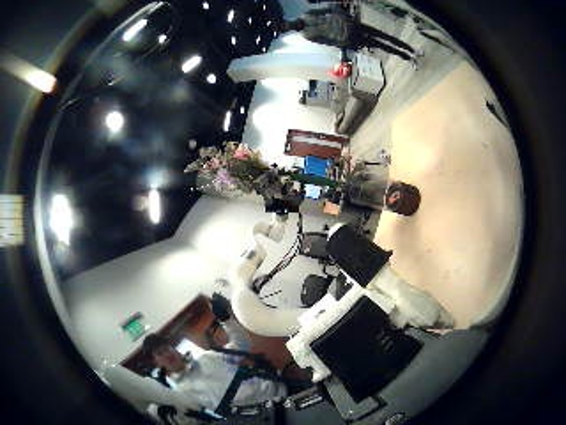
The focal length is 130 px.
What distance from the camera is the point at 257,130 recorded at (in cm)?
391.2

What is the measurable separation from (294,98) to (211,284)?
17.377ft

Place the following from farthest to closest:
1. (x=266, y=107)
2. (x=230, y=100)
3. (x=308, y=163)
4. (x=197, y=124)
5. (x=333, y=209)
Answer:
(x=266, y=107)
(x=230, y=100)
(x=197, y=124)
(x=308, y=163)
(x=333, y=209)

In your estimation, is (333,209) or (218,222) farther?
(218,222)

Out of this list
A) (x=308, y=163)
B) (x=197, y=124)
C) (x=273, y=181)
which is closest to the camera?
(x=273, y=181)

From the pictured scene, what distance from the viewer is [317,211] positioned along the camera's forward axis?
2871 mm

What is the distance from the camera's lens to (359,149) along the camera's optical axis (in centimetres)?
268.2

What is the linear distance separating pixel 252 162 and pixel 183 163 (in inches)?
119.58

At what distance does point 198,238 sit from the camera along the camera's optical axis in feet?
7.458

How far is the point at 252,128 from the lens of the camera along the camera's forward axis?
12.886ft

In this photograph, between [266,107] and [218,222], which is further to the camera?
[266,107]

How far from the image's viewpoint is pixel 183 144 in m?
2.384

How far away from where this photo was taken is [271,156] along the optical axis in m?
3.977

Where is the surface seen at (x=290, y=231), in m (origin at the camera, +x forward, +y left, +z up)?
(2.592, -0.243, -0.425)

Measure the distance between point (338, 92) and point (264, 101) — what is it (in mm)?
2487

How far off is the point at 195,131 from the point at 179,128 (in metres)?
0.468

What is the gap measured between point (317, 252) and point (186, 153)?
3452 mm

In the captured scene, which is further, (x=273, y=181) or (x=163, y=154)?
(x=163, y=154)

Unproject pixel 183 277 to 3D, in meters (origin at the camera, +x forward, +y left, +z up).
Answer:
(1.509, 1.359, -0.964)

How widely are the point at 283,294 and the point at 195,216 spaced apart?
2346mm

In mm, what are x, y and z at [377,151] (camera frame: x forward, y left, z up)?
(1858, -1717, 1006)

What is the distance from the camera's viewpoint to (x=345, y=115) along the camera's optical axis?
2.643 metres

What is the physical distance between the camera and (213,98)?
8.815 feet
